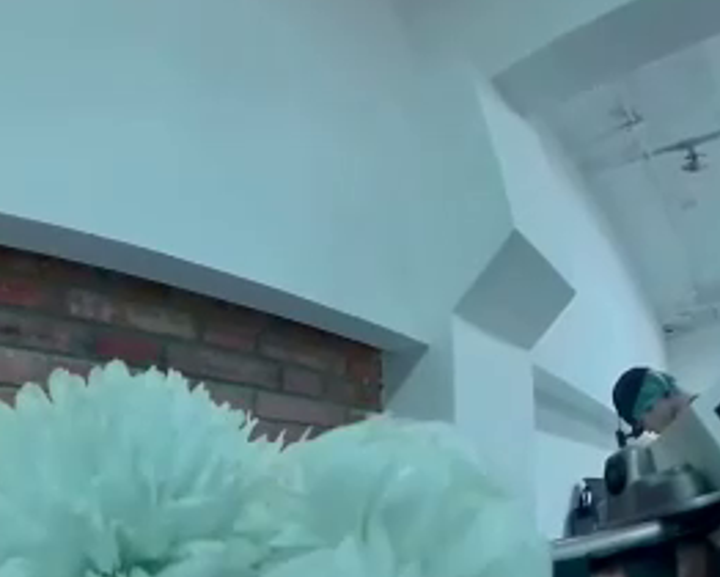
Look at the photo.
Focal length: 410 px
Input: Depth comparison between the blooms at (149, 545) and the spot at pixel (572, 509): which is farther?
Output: the spot at pixel (572, 509)
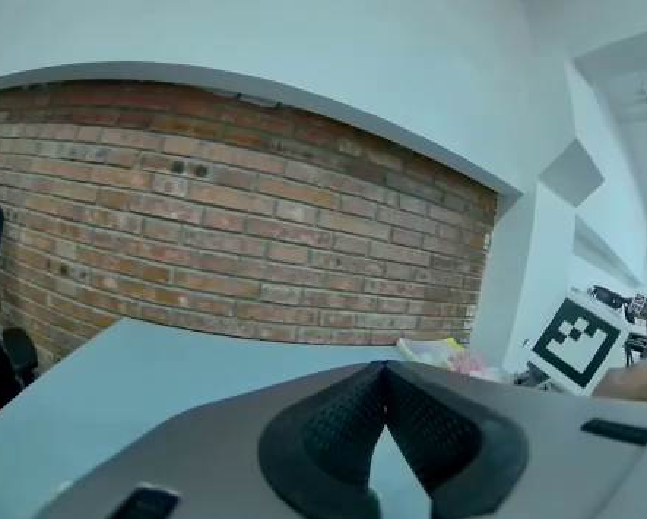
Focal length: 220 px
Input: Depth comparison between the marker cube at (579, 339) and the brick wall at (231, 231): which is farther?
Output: the brick wall
